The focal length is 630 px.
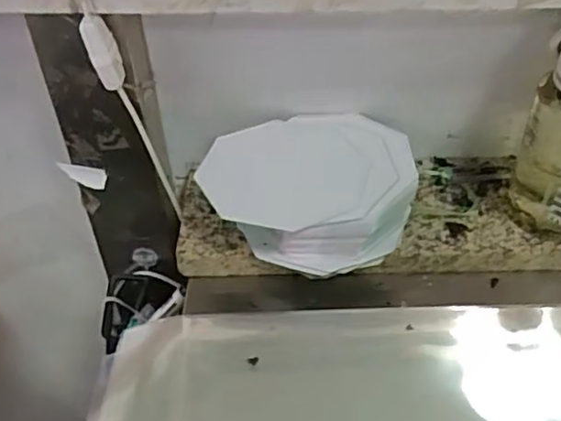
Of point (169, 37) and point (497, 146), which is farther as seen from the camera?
point (497, 146)

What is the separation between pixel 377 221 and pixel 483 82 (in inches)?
7.42

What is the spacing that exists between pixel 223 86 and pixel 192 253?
0.156 meters

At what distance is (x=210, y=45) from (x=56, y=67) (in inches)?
4.99

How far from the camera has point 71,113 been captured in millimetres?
546

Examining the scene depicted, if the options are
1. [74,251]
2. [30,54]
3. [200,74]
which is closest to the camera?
[30,54]

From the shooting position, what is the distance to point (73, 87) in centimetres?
52.7

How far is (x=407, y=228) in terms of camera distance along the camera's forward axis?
563 millimetres

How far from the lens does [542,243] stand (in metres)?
0.544

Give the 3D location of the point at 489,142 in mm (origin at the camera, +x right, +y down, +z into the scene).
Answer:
(213, -70, 635)

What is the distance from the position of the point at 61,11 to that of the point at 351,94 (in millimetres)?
258

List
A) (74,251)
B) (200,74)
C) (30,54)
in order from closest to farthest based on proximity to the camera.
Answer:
(30,54), (200,74), (74,251)

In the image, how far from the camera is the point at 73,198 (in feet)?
2.148

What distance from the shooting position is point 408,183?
52.8 cm

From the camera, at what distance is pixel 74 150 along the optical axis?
1.877ft

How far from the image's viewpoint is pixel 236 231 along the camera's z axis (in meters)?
0.561

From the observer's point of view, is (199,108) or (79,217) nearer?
(199,108)

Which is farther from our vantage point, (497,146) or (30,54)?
(497,146)

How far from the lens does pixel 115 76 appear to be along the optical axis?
48.9cm

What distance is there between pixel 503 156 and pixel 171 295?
373 millimetres

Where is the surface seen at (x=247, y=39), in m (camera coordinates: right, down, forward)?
(-0.029, -0.147, 0.541)

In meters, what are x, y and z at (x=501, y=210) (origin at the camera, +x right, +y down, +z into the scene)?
(0.205, 0.000, 0.578)

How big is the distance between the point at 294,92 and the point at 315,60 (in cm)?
4.5
